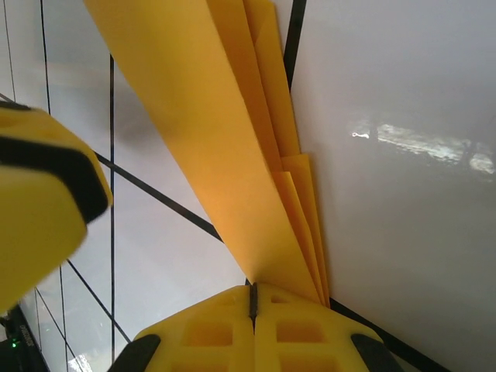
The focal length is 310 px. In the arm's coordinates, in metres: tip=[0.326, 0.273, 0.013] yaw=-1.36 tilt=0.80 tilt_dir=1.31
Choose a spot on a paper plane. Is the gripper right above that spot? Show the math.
Paper plane: at (225, 139)
Spot straight below the gripper: (262, 297)
Error right in the image ≈ -0.005 m
Error up in the image ≈ 0.049 m
Image right, in the arm's axes = (cos(yaw), sin(yaw)) = (cos(-1.36), sin(-1.36)) = (0.209, -0.978)
Image up, in the arm's axes = (-sin(yaw), cos(yaw)) = (0.978, 0.209)
Move = error right × image right + error up × image up = -0.005 × (0.209, -0.978) + 0.049 × (0.978, 0.209) = (0.047, 0.015) m
New position = tip + move = (0.326, 0.273) + (0.047, 0.015) = (0.373, 0.288) m
Length of the move = √(0.047² + 0.015²) = 0.049 m
Lined up (within 0.02 m)? 0.049 ≥ 0.02, so no
